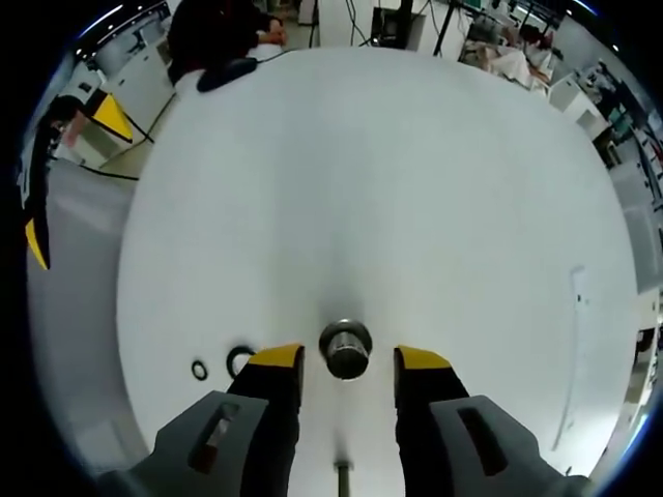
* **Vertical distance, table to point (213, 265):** 0.0 cm
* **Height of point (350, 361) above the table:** 6.6 cm
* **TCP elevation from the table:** 2.6 cm
